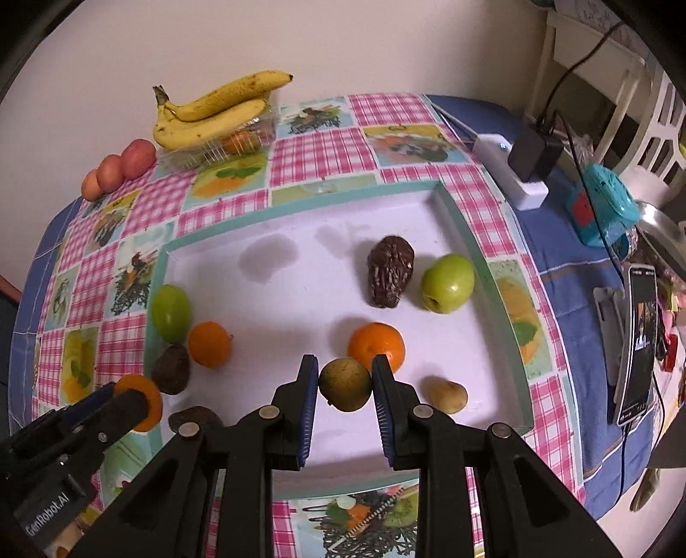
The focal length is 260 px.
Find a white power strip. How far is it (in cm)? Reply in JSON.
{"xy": [510, 172], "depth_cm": 23.2}
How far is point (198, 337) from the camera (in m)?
0.18
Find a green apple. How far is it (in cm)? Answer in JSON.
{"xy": [170, 311], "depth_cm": 18.7}
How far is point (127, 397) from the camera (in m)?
0.10
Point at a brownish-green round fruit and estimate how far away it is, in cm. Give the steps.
Pixel: (345, 384)
Edge pixels: (323, 367), (367, 402)
Apparent size = √((367 − 323)² + (402 − 367)²) = 56 px
Physical size ≈ 2.5 cm
Distance = focal length × physical size ÷ apparent size = 260 × 2.5 ÷ 56 = 11.6 cm
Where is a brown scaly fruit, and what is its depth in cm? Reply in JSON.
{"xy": [390, 271], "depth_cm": 18.7}
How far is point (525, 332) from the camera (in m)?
0.19
